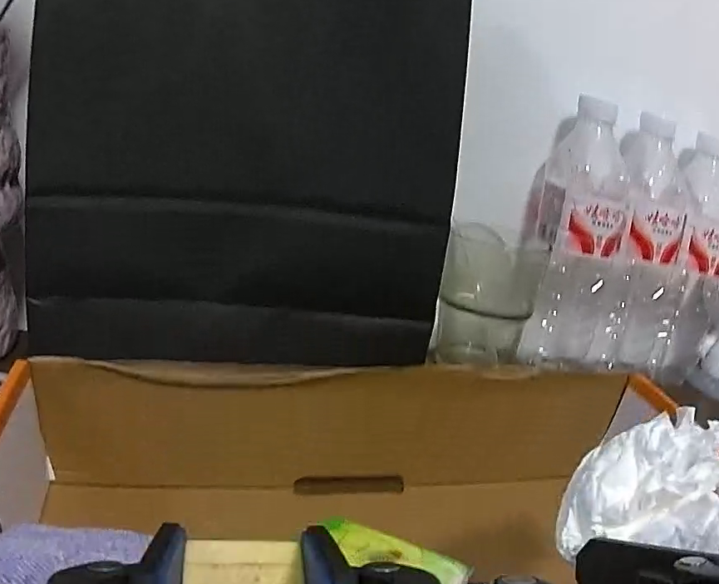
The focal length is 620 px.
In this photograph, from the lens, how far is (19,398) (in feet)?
0.775

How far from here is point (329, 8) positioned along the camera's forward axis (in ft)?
1.102

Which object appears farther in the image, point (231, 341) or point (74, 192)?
point (231, 341)

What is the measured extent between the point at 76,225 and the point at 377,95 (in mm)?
193

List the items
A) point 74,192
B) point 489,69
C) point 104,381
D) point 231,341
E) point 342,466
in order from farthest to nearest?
1. point 489,69
2. point 231,341
3. point 74,192
4. point 342,466
5. point 104,381

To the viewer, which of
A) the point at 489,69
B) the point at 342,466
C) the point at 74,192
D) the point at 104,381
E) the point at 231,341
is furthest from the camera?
the point at 489,69

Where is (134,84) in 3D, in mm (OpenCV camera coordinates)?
(-124, -124, 330)

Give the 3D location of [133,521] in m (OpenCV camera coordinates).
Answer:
(-0.106, 0.108, 0.265)

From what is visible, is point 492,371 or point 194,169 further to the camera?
point 194,169

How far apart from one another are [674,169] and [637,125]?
5.1 centimetres

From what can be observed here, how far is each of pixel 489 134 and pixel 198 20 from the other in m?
0.252

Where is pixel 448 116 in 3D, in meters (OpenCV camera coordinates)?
(0.054, -0.103, 0.353)

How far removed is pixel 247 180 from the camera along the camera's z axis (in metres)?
0.357

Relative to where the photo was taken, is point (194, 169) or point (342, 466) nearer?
point (342, 466)

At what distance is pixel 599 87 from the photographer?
485mm

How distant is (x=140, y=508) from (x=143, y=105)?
225 millimetres

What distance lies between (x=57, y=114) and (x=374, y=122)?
18.3 centimetres

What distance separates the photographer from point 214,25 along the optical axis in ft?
1.085

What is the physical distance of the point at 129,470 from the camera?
0.286 metres

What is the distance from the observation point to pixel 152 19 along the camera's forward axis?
32.3cm

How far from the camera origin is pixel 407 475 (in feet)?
1.067

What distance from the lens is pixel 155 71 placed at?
331 mm

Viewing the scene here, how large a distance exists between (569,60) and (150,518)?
45.8 cm
